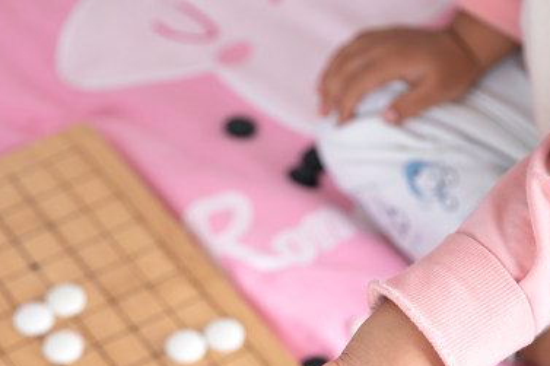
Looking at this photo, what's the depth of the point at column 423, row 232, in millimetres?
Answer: 1067 millimetres
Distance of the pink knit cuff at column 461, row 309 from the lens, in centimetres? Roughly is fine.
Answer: 86 centimetres
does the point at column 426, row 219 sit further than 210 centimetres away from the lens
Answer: no
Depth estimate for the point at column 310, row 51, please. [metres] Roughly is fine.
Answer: 1.21 metres
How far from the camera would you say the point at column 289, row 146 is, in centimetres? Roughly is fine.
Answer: 116 centimetres
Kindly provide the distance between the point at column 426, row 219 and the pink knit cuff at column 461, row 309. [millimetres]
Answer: 212 millimetres
